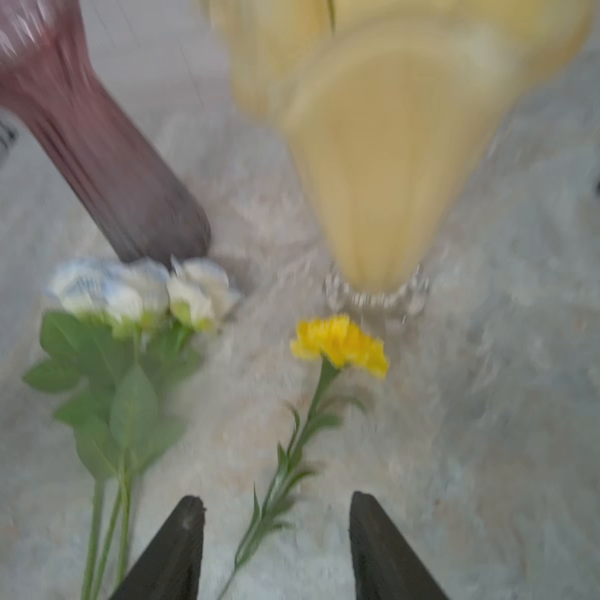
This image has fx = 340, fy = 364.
- If a robot told to pick up whichever of the bloom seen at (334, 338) or the purple vase is on the right grabbed the wrong one, which did it grab? Format: JSON
- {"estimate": "the purple vase"}
- Of the purple vase and the bloom, how many sit further left in the photo than the bloom: none or one? Format: JSON
- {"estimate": "one"}
